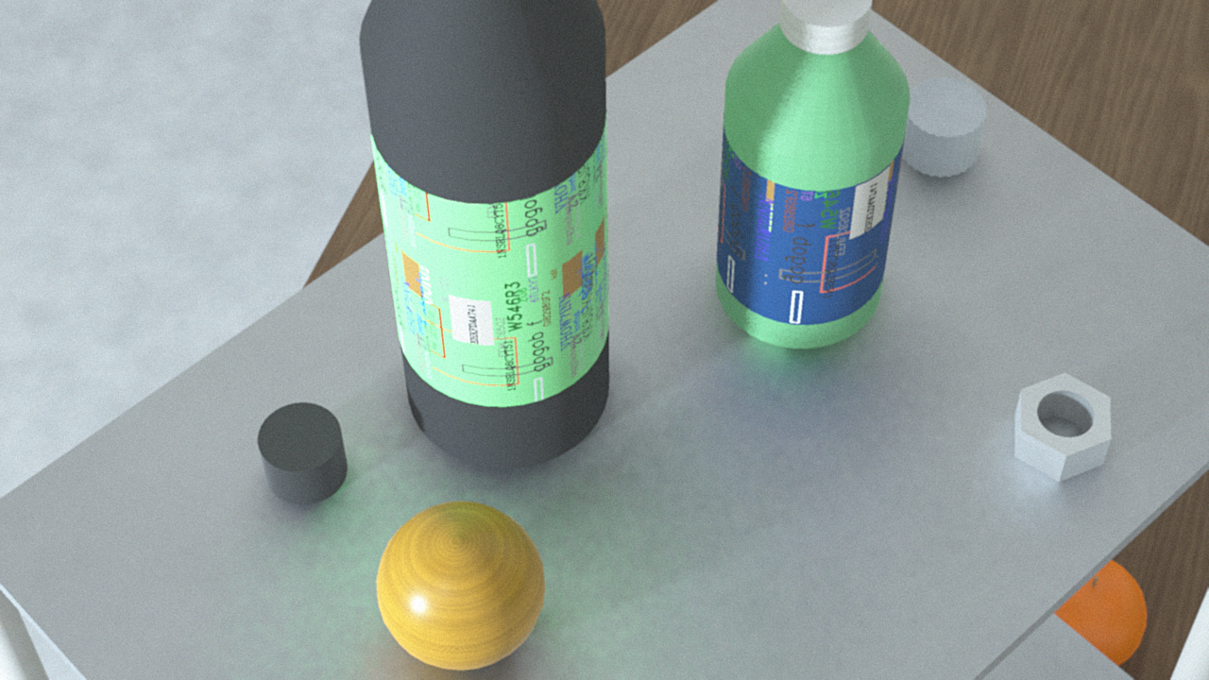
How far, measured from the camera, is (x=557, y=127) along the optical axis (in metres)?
0.676

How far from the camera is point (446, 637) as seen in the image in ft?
2.384

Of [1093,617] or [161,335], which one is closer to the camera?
[1093,617]

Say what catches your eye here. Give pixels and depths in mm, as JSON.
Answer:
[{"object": "bottle", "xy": [809, 175], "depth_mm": 764}, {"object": "ball", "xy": [461, 586], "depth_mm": 723}]

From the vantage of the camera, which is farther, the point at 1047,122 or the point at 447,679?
the point at 1047,122

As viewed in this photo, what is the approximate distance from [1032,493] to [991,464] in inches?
0.74

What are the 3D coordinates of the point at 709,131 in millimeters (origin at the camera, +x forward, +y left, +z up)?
(910, -43, 85)

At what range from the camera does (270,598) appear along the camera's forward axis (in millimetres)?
781

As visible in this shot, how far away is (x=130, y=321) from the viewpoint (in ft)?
8.035

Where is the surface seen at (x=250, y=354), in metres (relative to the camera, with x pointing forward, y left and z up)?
(0.845, 0.134, -0.006)

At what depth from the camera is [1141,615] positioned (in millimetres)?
1428

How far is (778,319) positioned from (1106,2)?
3.592 ft

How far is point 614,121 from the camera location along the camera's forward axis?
0.914 m

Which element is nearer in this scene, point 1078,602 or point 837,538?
point 837,538

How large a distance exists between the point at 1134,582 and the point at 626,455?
716mm

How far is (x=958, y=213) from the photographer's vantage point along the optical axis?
2.896 feet

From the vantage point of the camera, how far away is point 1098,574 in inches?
56.17

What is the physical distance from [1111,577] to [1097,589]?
0.048 feet
